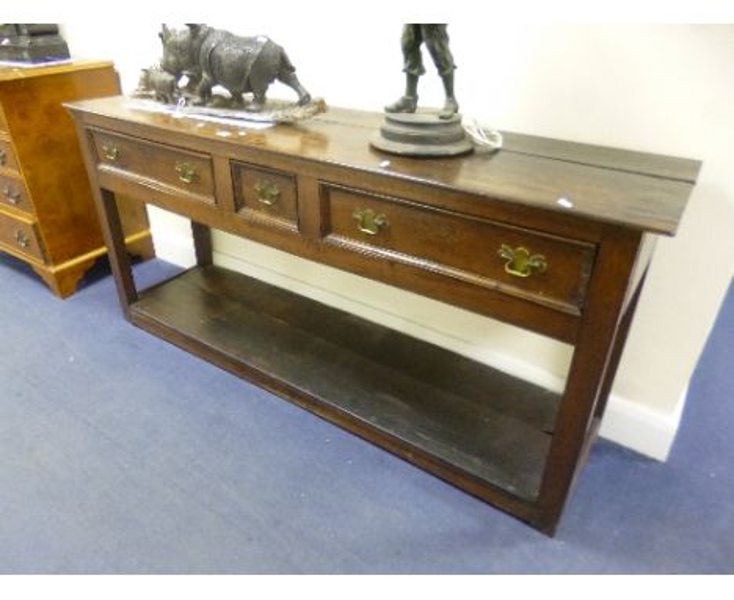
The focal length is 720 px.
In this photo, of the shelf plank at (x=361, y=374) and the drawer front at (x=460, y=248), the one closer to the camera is the drawer front.
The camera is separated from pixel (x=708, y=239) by 1.76 m.
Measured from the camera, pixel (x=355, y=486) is 1.93 m away.
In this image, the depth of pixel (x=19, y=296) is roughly 2.77 m.
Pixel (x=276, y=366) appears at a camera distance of 2.24 m.
